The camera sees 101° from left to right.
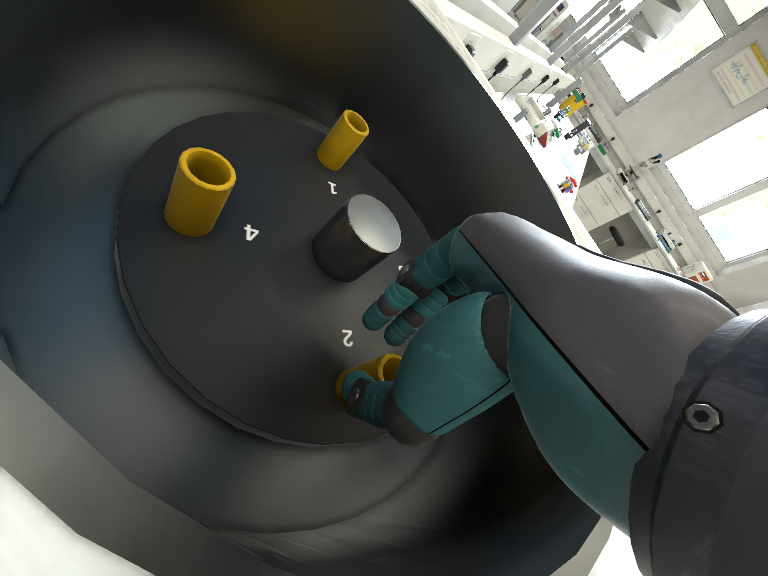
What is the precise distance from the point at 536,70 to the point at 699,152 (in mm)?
13029

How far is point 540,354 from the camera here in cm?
6.2

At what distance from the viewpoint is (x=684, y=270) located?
4457 mm

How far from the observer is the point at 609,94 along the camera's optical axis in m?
4.393

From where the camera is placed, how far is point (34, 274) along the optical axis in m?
0.140

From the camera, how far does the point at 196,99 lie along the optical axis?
0.762 ft

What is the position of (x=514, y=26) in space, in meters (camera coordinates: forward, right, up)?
(1.367, 0.561, 1.125)

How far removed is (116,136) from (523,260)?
0.764ft

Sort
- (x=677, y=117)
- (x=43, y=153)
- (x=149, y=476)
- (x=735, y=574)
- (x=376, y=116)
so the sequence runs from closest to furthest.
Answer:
(x=735, y=574)
(x=149, y=476)
(x=43, y=153)
(x=376, y=116)
(x=677, y=117)

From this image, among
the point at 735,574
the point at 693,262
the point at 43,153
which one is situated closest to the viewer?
the point at 735,574

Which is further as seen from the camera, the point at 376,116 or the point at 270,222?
the point at 376,116

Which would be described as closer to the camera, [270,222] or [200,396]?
[200,396]

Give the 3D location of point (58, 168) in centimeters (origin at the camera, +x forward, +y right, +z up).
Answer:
(16.1, -16.5, 6.1)

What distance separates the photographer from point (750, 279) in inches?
172.04

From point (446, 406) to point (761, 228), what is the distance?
1573.9 cm

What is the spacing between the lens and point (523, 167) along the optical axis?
0.289m

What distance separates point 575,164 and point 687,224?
3824mm

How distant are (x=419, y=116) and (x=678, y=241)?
5967 mm

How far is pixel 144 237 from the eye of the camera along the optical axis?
0.510ft

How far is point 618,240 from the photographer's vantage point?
442.8cm

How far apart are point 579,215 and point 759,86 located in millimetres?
2145

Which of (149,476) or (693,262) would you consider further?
(693,262)

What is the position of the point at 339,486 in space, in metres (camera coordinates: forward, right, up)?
(0.186, -0.026, -0.116)
